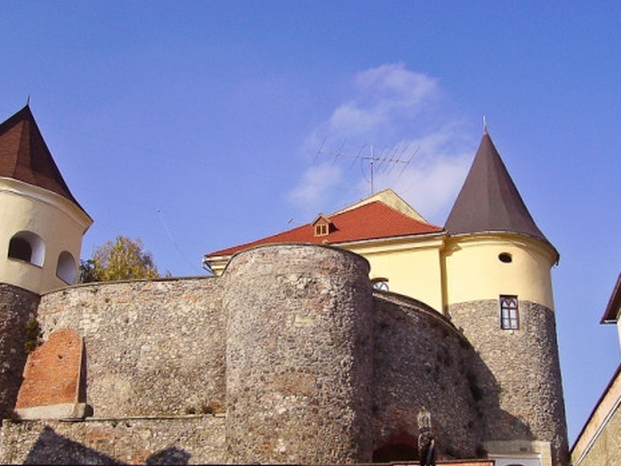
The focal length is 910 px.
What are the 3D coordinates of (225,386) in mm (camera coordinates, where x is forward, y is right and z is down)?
(23678, -2230, 4009)

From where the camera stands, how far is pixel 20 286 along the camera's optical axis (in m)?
26.6

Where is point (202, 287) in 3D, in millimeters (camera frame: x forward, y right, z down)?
(25175, -2992, 1516)

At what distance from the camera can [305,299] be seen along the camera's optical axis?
2245 centimetres

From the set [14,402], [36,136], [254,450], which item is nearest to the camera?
[254,450]

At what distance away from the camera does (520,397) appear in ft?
91.6

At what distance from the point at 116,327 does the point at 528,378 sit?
41.4 ft

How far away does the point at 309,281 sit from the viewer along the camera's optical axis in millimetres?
22679

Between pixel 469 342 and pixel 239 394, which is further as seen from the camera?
pixel 469 342

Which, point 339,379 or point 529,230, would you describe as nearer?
point 339,379

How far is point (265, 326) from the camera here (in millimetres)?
22249

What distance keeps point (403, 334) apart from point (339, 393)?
4.34 meters

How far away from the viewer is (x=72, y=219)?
29.1 metres

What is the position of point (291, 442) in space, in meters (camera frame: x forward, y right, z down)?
(20.66, -0.43, 4.78)

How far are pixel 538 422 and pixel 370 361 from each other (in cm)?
762

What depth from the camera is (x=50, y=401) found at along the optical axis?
81.1 ft

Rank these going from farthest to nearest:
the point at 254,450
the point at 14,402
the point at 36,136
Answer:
the point at 36,136 → the point at 14,402 → the point at 254,450

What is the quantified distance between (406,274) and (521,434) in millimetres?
6378

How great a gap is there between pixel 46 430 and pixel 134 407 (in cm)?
232

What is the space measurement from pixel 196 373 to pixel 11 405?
5465mm

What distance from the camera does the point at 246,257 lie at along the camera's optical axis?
2355 centimetres

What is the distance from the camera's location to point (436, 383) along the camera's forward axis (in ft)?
84.1
